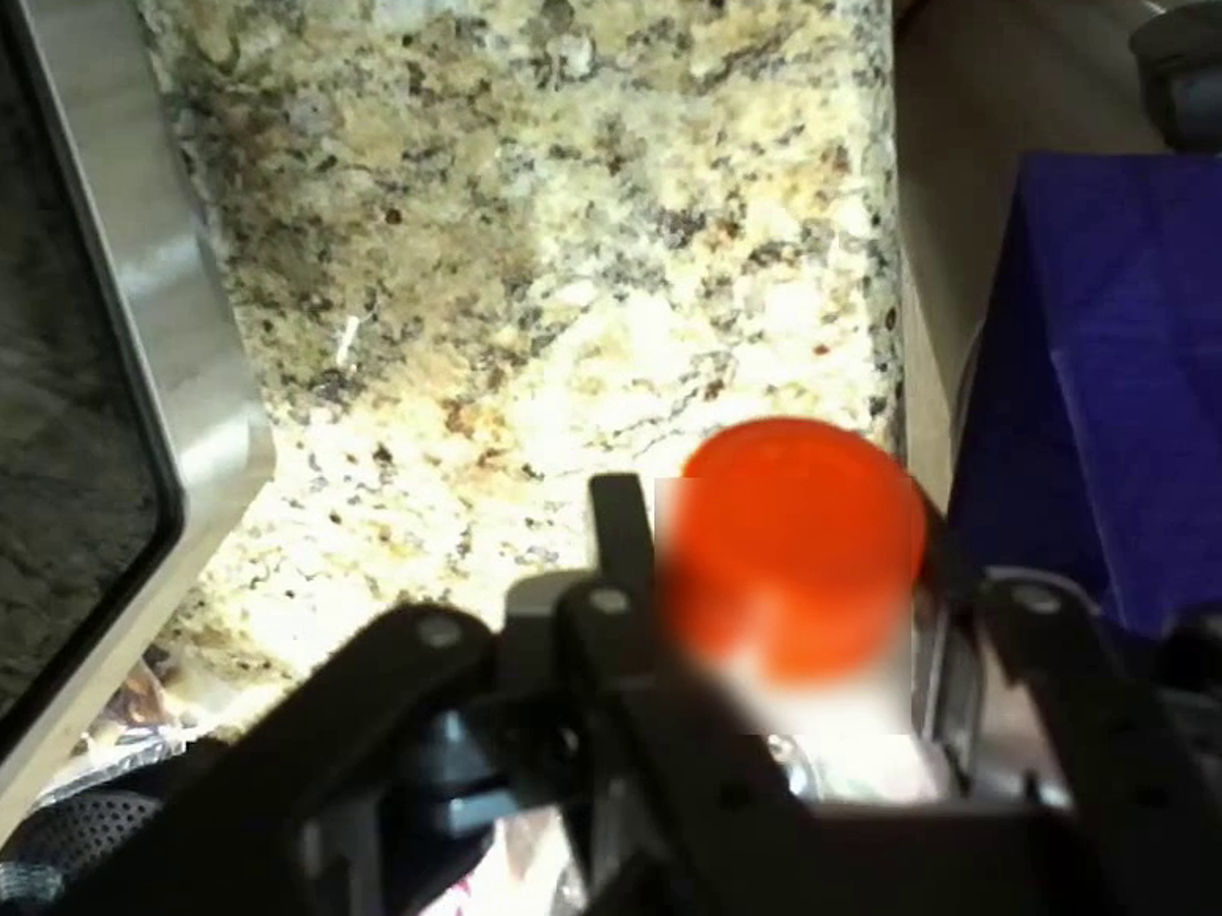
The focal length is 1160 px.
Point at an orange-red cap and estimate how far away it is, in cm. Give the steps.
Pixel: (792, 522)
Edge pixels: (666, 516), (911, 582)
Size in the image = √((911 - 666)² + (582 - 516)²) = 254 px
True size ≈ 3.0 cm
Depth = focal length · true size / size in the image = 1160 · 3.0 / 254 = 13.7 cm
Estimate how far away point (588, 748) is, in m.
0.11
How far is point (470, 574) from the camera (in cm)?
38.7
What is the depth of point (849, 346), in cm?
32.6
